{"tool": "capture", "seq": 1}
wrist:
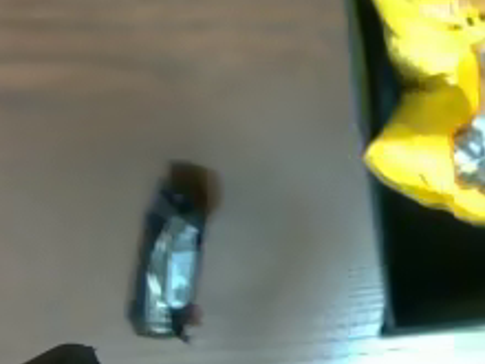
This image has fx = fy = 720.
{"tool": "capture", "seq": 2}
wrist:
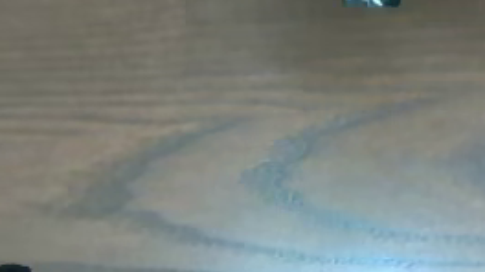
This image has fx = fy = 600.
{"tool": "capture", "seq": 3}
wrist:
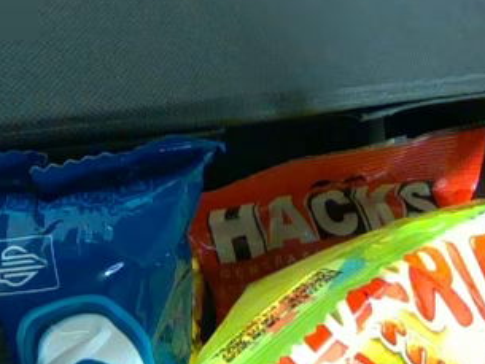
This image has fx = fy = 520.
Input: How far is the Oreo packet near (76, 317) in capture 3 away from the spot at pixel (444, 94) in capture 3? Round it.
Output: about 11cm
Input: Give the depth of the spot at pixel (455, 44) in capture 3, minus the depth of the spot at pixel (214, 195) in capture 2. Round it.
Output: -17cm
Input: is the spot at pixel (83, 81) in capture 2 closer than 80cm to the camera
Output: yes
